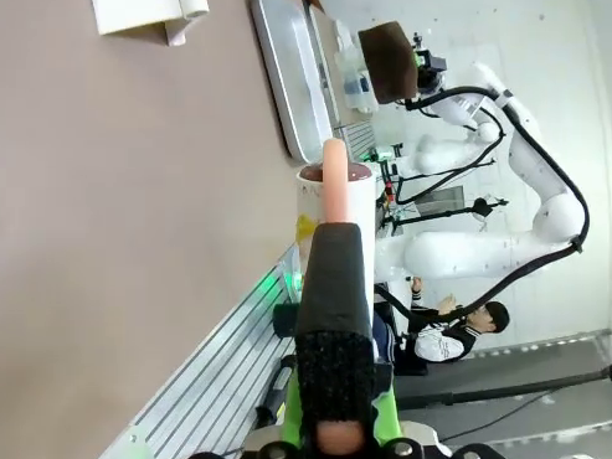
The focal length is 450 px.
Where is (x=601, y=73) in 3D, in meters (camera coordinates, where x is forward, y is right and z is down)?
(3.012, 2.426, -1.317)

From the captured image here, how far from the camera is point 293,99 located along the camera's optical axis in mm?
904

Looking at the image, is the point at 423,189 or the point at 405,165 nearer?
the point at 405,165

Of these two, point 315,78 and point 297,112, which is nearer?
point 297,112

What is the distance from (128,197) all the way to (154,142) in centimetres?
8.0

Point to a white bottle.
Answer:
(363, 225)

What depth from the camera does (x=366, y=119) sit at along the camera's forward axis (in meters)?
2.73

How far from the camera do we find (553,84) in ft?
10.54

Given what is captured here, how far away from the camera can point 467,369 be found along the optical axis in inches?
158.94

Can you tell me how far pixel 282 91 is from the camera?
0.78m

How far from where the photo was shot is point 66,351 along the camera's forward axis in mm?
296

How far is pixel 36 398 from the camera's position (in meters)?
0.26

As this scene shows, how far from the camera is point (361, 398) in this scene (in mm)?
110

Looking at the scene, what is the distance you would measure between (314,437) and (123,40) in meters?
0.44

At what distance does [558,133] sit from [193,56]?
142.32 inches

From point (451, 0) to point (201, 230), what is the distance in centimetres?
357.8

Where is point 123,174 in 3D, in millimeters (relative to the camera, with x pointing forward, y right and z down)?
(395, -169, -53)

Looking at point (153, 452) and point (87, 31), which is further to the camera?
point (153, 452)
